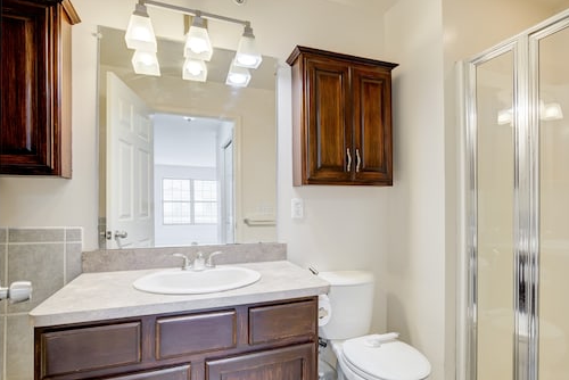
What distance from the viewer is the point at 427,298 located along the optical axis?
1.78 meters

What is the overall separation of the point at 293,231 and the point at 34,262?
1253 millimetres

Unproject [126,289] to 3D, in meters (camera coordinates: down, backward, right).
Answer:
(0.40, -1.26, -0.62)

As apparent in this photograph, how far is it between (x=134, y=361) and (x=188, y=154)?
1012 millimetres

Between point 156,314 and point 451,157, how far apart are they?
5.31ft

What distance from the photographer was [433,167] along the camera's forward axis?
1790 millimetres

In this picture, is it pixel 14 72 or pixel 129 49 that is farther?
pixel 129 49

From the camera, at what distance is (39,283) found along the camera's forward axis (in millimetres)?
1435

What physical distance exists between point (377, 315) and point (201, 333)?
1.33 m

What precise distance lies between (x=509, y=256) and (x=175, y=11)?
2.11m

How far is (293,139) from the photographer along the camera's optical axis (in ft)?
6.26

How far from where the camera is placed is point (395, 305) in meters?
2.02

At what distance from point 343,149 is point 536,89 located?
3.11ft

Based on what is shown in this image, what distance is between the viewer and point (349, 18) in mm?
2105

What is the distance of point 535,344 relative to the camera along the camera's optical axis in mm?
1433

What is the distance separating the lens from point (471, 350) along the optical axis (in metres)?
1.65

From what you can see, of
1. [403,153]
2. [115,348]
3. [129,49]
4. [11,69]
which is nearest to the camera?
[115,348]

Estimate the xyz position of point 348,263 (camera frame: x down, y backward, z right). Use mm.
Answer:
(471, -2011, 411)

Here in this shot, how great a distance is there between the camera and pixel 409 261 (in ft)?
6.33

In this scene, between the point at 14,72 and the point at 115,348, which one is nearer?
the point at 115,348

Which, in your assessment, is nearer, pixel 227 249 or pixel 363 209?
pixel 227 249

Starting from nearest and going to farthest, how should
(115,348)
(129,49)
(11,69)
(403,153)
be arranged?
(115,348) < (11,69) < (129,49) < (403,153)

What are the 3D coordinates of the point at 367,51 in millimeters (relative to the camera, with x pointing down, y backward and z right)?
(-910, -2146, 548)
